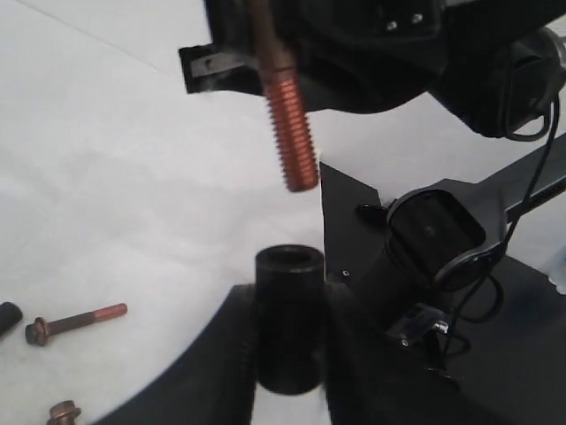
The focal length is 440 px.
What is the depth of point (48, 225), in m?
0.385
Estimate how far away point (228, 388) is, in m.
0.071
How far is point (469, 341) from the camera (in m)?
0.550
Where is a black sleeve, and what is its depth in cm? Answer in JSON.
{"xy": [291, 293], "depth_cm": 10.0}
